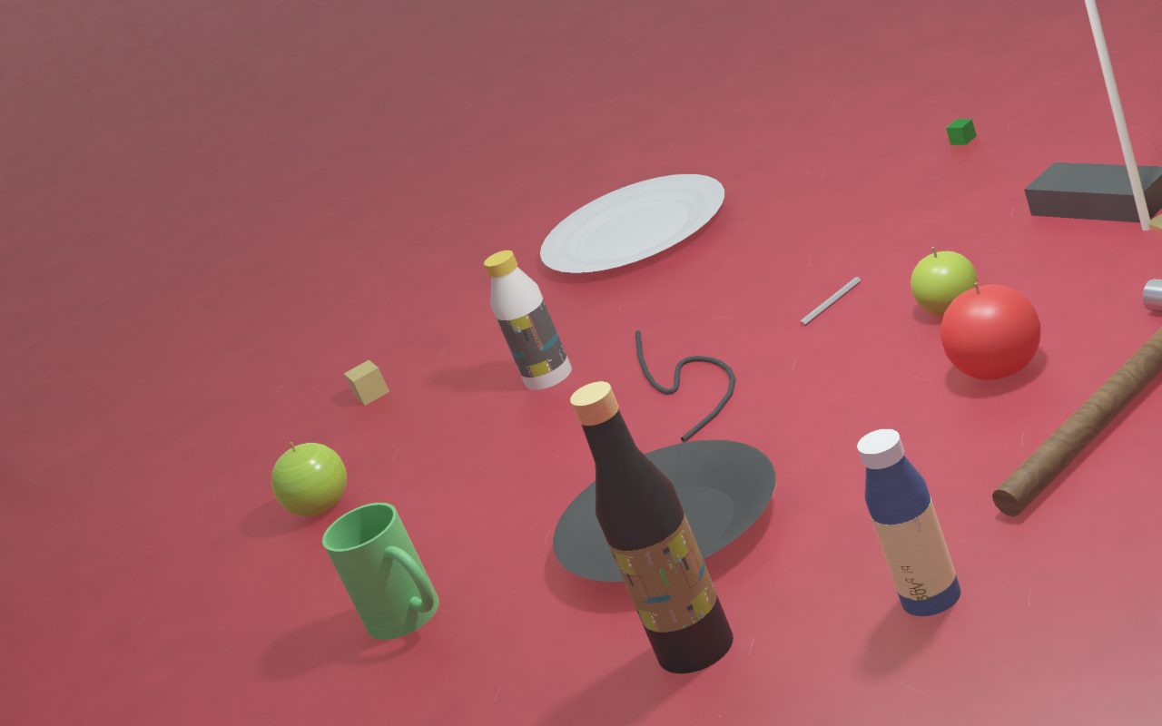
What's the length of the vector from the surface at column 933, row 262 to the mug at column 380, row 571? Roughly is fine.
0.6 meters
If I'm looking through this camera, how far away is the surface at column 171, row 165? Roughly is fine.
3.1 meters
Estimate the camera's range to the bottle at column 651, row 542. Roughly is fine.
1.4 meters
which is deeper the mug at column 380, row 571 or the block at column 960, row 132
the block
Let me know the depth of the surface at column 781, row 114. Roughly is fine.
2.3 meters
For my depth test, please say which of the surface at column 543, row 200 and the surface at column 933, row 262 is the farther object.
the surface at column 543, row 200
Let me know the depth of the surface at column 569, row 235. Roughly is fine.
2.2 meters
